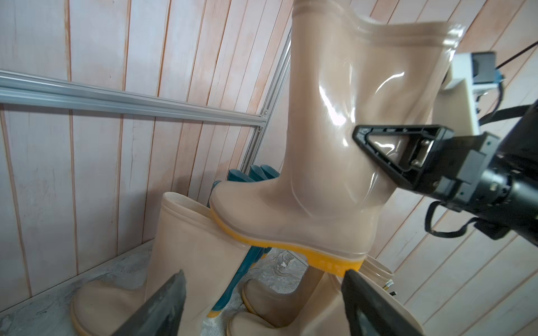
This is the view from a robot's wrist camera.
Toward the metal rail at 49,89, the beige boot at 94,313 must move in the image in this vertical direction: up.
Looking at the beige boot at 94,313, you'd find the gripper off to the right in this shot.
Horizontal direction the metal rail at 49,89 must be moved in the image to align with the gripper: right.
